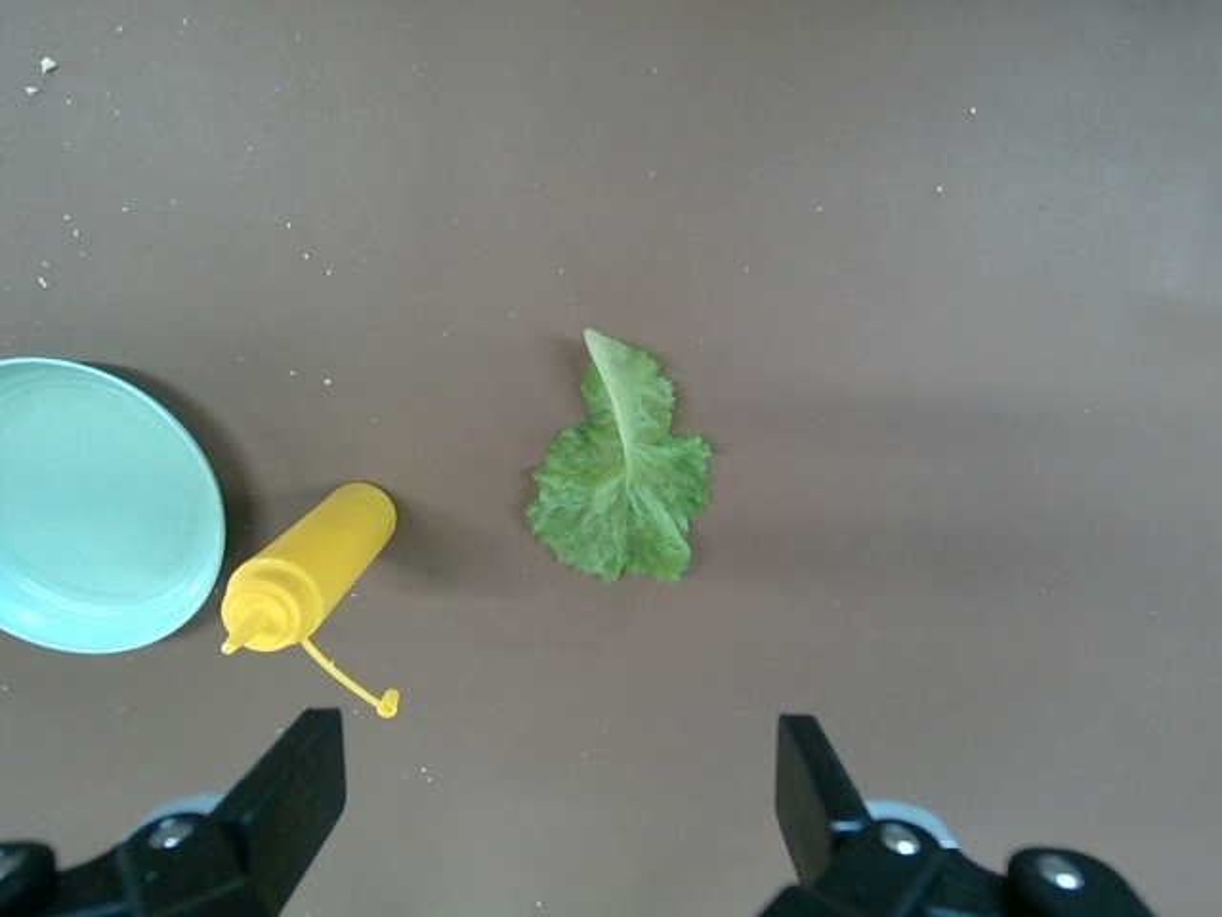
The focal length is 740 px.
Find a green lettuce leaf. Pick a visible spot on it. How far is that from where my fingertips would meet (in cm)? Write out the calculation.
Where the fingertips would meet: at (567, 731), depth ~ 16.4 cm
Green lettuce leaf: at (621, 482), depth ~ 46.7 cm
Ahead = object depth - fingertip depth = 46.7 - 16.4 = 30.3 cm
Right of the fingertips ~ 1.4 cm
Down from the fingertips ~ -4.7 cm
Distance = sqrt(ahead**2 + right**2 + down**2) = sqrt(30.3**2 + 1.4**2 + (-4.7)**2) = 30.7 cm
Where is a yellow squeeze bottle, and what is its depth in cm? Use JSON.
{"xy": [281, 593], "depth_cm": 34.8}
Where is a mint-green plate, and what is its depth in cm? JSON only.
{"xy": [111, 514], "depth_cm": 48.6}
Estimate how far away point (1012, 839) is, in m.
0.57
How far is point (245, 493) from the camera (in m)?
0.49
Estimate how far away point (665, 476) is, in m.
0.47
